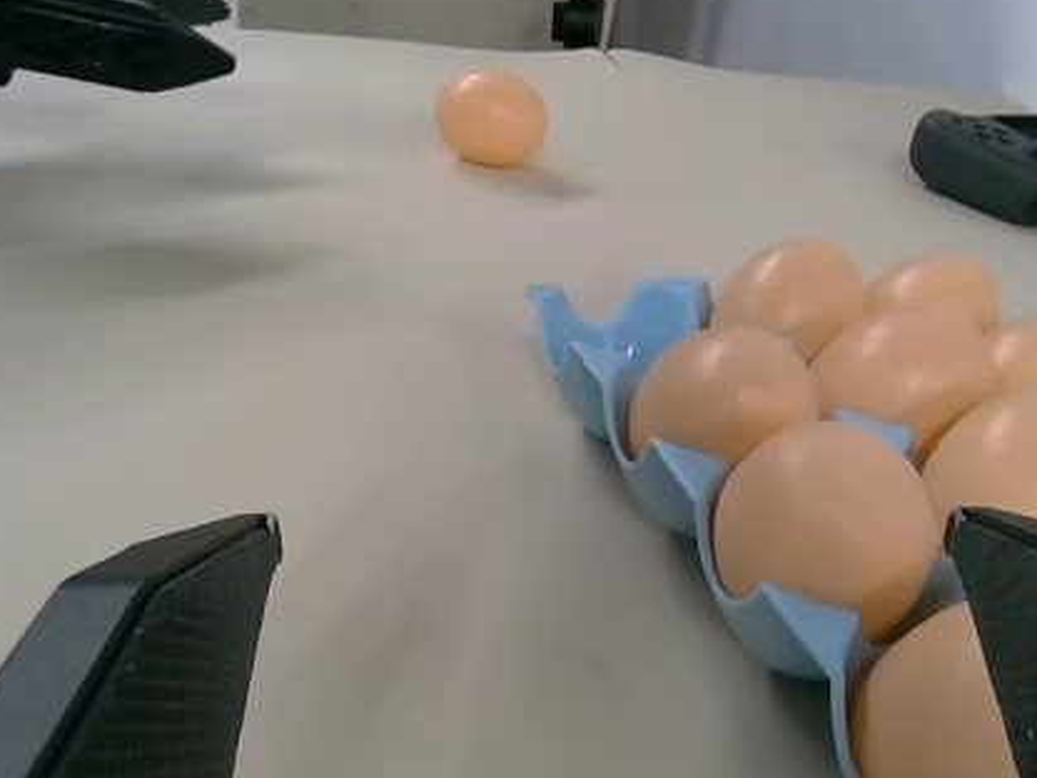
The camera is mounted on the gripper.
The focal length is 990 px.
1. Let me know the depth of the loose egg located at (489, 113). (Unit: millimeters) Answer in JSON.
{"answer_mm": 435}
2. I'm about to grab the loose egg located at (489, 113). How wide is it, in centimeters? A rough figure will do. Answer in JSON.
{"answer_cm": 5}
